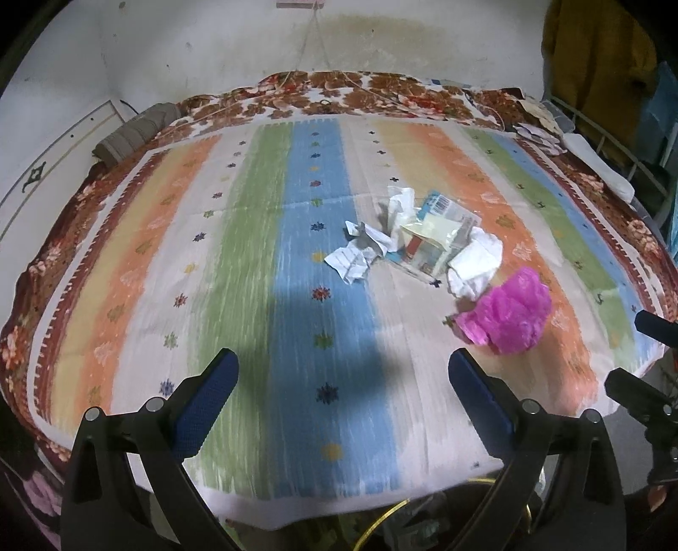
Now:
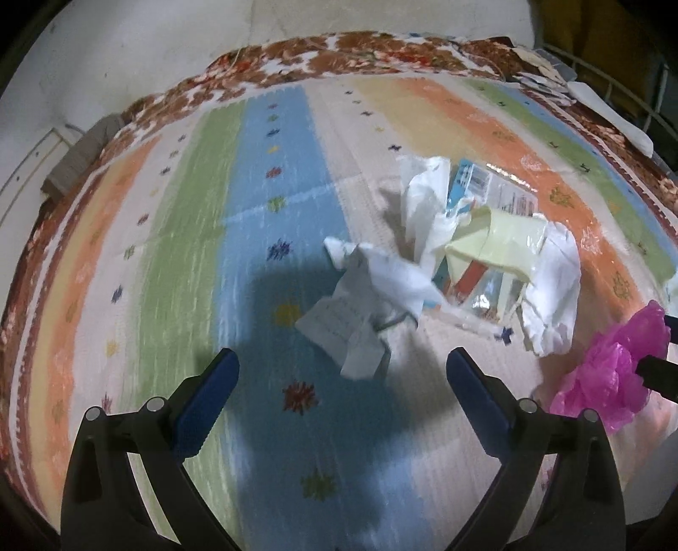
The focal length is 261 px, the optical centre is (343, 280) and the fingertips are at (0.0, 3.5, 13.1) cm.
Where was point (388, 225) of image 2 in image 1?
[380, 222]
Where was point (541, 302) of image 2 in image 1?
[461, 270]
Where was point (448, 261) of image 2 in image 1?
[402, 235]
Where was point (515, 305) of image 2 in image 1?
[444, 268]
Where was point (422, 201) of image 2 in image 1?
[395, 208]
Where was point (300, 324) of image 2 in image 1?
[326, 259]
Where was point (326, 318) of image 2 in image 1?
[340, 257]
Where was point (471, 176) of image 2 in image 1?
[437, 201]
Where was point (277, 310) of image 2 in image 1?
[314, 254]
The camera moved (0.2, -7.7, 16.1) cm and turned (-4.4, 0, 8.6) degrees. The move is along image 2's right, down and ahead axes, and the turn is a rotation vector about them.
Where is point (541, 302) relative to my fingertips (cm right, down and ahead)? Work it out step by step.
Match in image 1: (461, 270)
Lens distortion: too large to triangulate
Estimated depth ≈ 15.2 cm
Right of the camera ≈ 14.8 cm
Down from the camera ≈ 1.7 cm
Offset = (right, down, depth) - fingertips = (14.8, 1.7, 15.2) - (0.0, 3.5, 13.1) = (14.8, -1.8, 2.1) cm
Between the fingers? no
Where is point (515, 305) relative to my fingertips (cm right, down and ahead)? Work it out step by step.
Match in image 1: (444, 268)
Lens distortion: too large to triangulate
Estimated depth ≈ 16.3 cm
Right of the camera ≈ 12.8 cm
Down from the camera ≈ 1.8 cm
Offset = (right, down, depth) - fingertips = (12.8, 1.8, 16.3) - (0.0, 3.5, 13.1) = (12.8, -1.7, 3.2) cm
Between the fingers? no
